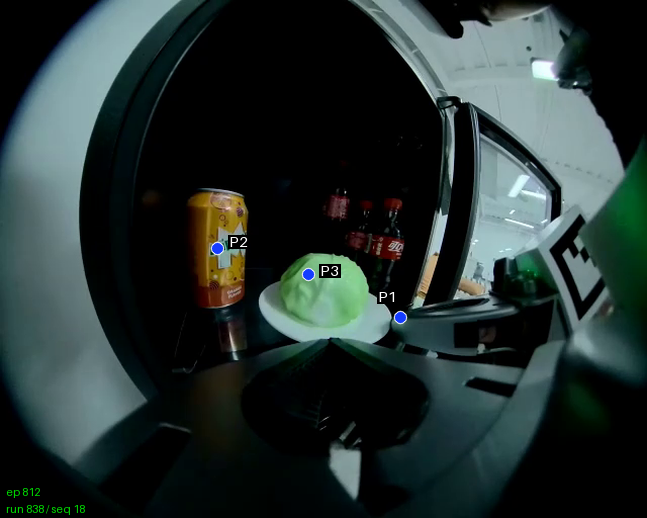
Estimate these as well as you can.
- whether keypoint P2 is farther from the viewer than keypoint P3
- No
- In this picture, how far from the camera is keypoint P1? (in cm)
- 14.0 centimetres
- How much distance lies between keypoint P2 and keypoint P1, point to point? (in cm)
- 18.1 centimetres
